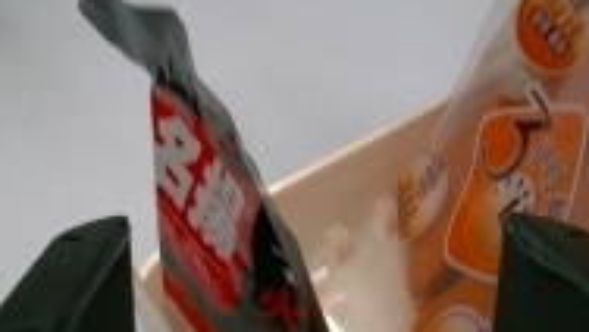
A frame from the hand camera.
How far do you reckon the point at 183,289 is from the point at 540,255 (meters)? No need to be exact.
The Euclidean distance from the point at 183,289 to the point at 540,255 measures 0.08 m.

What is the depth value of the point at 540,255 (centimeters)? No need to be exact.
The point at 540,255 lies at roughly 9 cm from the camera.

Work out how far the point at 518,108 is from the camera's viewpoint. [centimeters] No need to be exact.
Measured from the camera, the point at 518,108 is 20 cm away.

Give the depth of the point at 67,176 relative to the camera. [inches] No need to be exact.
From the lens, the point at 67,176 is about 12 in away.

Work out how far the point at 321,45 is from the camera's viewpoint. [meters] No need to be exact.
The point at 321,45 appears at a camera distance of 0.37 m.

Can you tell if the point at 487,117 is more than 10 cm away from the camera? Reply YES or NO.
YES.

